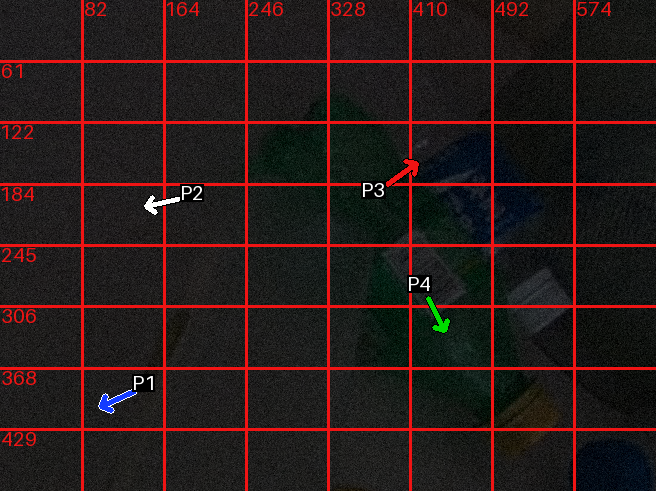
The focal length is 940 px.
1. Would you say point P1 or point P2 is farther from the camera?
It's point P2.
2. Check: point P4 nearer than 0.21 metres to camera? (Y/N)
N
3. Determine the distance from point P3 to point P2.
Roughly 0.116 metres in a straight line.
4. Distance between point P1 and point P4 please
The distance is about 0.125 metres.
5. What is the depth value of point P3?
Maybe 0.406 metres.
